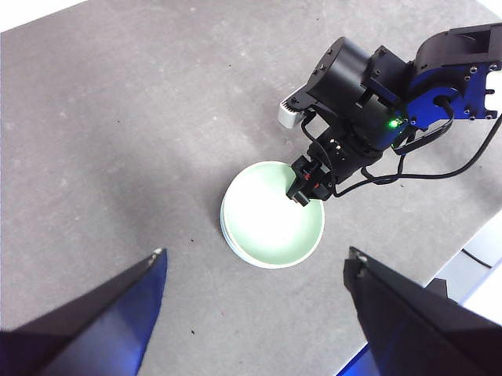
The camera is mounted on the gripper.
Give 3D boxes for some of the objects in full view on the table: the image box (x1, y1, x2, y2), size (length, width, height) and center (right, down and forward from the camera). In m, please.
- light green plate: [220, 161, 324, 269], [0.141, 0.127, 0.075], [0.023, 0.049, 0.499] m

